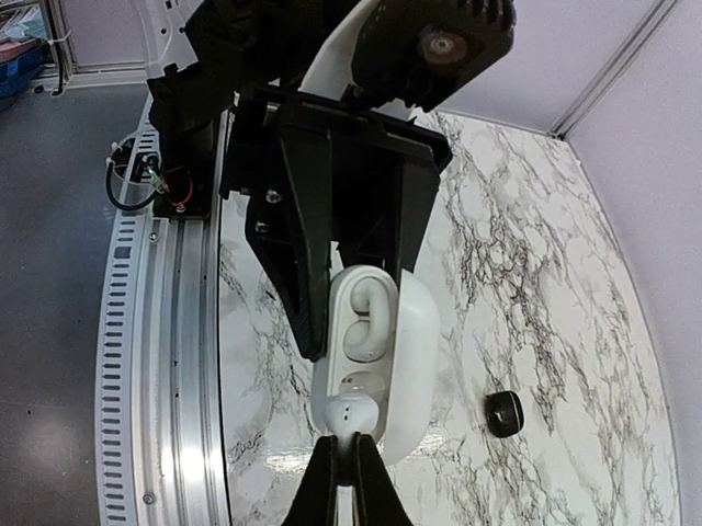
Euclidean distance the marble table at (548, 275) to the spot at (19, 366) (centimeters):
69
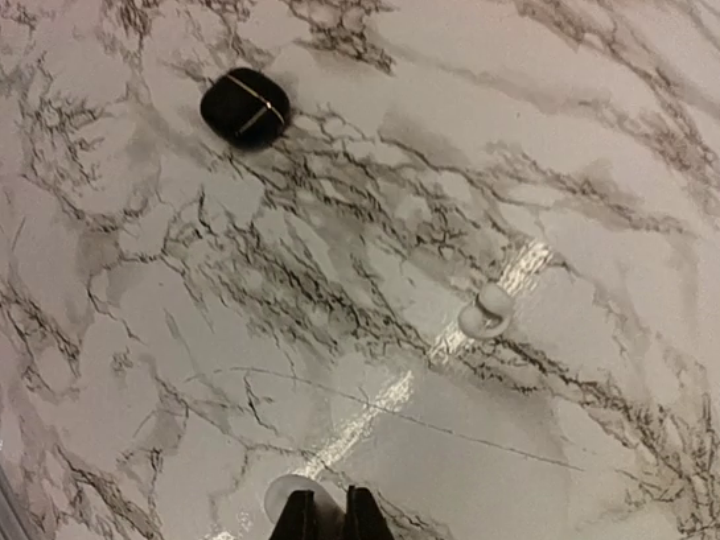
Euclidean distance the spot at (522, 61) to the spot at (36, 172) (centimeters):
36
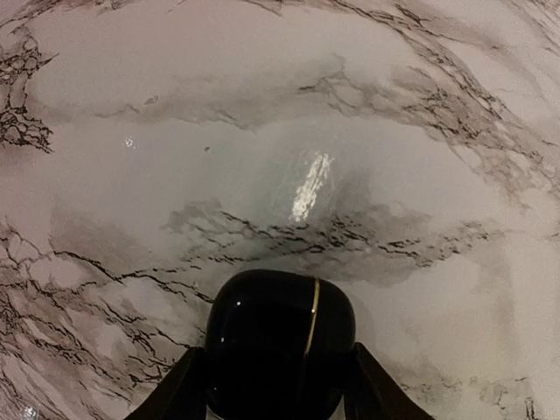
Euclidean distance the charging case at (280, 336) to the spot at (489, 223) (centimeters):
9
